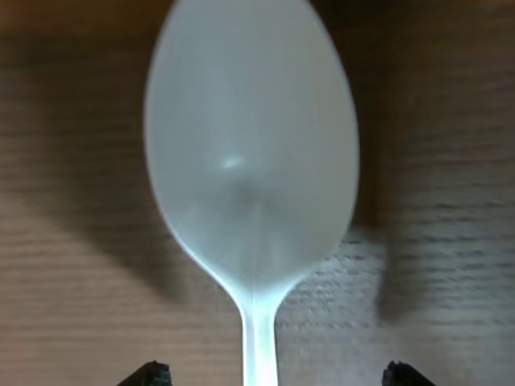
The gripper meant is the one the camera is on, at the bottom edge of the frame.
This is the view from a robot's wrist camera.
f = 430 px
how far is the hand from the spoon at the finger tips 5.5 centimeters
